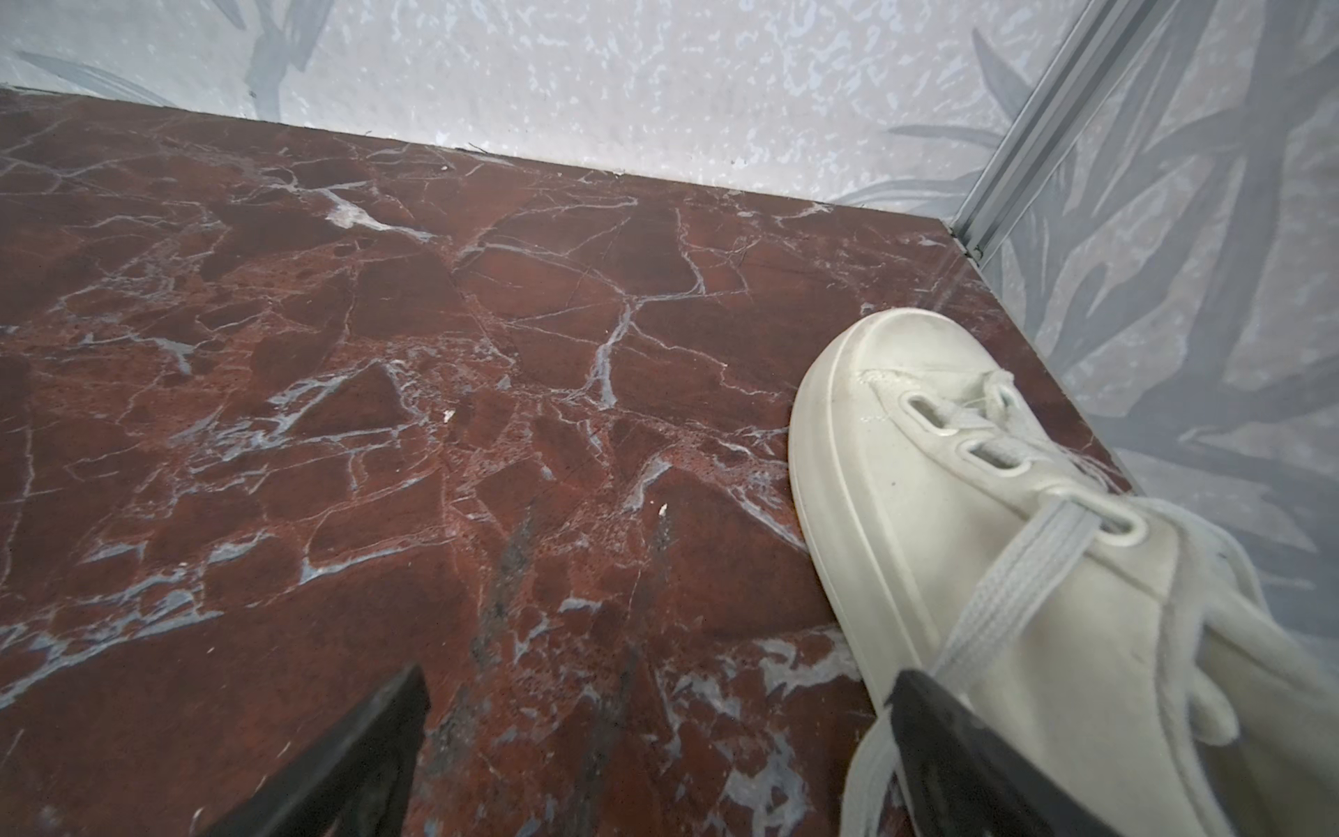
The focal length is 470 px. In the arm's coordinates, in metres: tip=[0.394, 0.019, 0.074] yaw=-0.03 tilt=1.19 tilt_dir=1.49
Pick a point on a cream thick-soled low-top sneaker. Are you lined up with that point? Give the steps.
Cream thick-soled low-top sneaker: pixel (1076, 602)
Where the gripper would land if it went straight down: (620, 752)
Gap right in the image: about 0.103 m
Gap up in the image: about 0.019 m
Image right, in the arm's axes = (cos(yaw), sin(yaw)) = (cos(-0.03), sin(-0.03)) = (1.000, -0.030)
Image up, in the arm's axes = (-sin(yaw), cos(yaw)) = (0.030, 1.000)
Move = gap right * image right + gap up * image up = 0.103 * (1.000, -0.030) + 0.019 * (0.030, 1.000) = (0.104, 0.016) m
New position = tip + move = (0.394, 0.019) + (0.104, 0.016) = (0.498, 0.035) m
Length of the move = sqrt(0.104^2 + 0.016^2) = 0.105 m
Lined up (within 0.02 m)? 0.105 >= 0.02, so no
